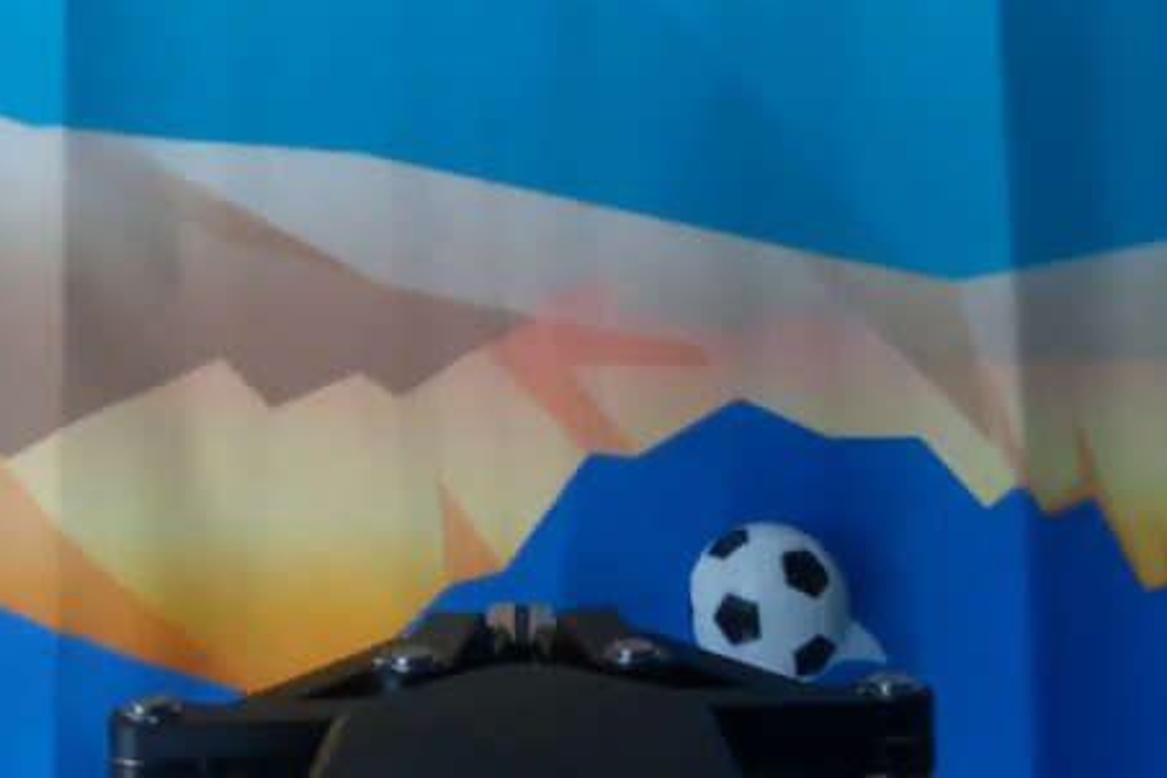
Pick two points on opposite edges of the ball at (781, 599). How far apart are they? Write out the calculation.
Actual size ≈ 3.4 cm
Opposite edges: (694, 572), (849, 620)
Size in the image = √((849 - 694)² + (620 - 572)²) = 162 px
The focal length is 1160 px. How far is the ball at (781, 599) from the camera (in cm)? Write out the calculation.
Depth = focal length × actual size / size in the image = 1160 × 3.4 / 162 = 24.3 cm
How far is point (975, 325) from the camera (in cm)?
28.0
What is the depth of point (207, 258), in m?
0.29
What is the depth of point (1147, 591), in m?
0.28
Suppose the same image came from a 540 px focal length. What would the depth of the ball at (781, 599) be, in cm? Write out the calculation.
Depth = focal length × actual size / size in the image = 540 × 3.4 / 162 = 11.3 cm
